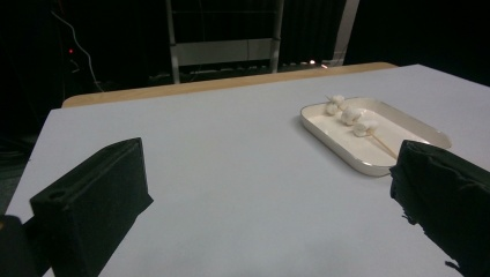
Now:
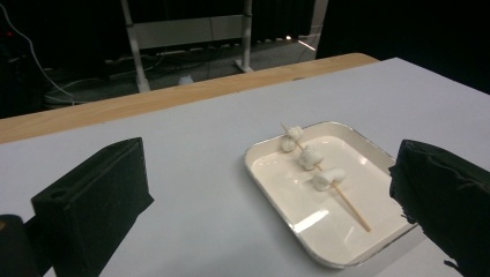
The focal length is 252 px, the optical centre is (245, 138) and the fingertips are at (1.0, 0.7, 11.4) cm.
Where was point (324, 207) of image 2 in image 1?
[364, 145]
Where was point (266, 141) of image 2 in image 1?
[314, 105]
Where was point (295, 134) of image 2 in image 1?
[338, 99]
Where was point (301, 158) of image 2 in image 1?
[342, 116]
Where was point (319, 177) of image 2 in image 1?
[357, 124]
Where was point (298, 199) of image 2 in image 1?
[343, 140]
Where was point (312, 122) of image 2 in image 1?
[349, 96]
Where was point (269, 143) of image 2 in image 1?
[317, 107]
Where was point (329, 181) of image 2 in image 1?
[366, 127]
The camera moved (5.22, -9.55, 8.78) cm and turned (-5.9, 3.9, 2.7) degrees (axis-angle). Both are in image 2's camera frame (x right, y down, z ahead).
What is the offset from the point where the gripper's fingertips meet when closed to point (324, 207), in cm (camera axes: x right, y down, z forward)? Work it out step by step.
Same point in image 1: (364, 145)
Lens distortion: small
With the camera's turn undone = (364, 145) rotated by (5.9, -3.9, -2.7) degrees = (344, 114)
Shift in y = 114 - 207 = -93 px
Pixels from centre = 114 - 138 = -24 px
Depth = (focal length · move down - pixels from centre · move ahead) / shift = (252 · (-9.55) - (-24) · 8.78) / (-93) = (-2406.6 - (-210.72)) / (-93) = -2195.88 / (-93) = 23.6 cm
Right of the camera = (x - centre x) · depth / focal length = (324 - 245) · 23.6 / 252 = 7.4 cm
Down from the camera = (y - centre y) · depth / focal length = (207 - 138) · 23.6 / 252 = 6.5 cm
From the fingertips = (right, down, depth) - fingertips = (7.4, 6.5, 23.6) - (1.0, 0.7, 11.4) = (6.4, 5.8, 12.2) cm
Between the fingers? no
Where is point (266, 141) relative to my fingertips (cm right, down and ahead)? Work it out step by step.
Same point in image 1: (314, 105)
Lens distortion: small
With the camera's turn undone = (314, 105) rotated by (5.9, -3.9, -2.7) degrees = (295, 76)
Shift in y = 76 - 141 = -65 px
Pixels from centre = 76 - 138 = -62 px
Depth = (focal length · move down - pixels from centre · move ahead) / shift = (252 · (-9.55) - (-62) · 8.78) / (-65) = (-2406.6 - (-544.36)) / (-65) = -1862.24 / (-65) = 28.6 cm
Right of the camera = (x - centre x) · depth / focal length = (266 - 245) · 28.6 / 252 = 2.4 cm
Down from the camera = (y - centre y) · depth / focal length = (141 - 138) · 28.6 / 252 = 0.3 cm
From the fingertips = (right, down, depth) - fingertips = (2.4, 0.3, 28.6) - (1.0, 0.7, 11.4) = (1.4, -0.4, 17.2) cm
Between the fingers? no
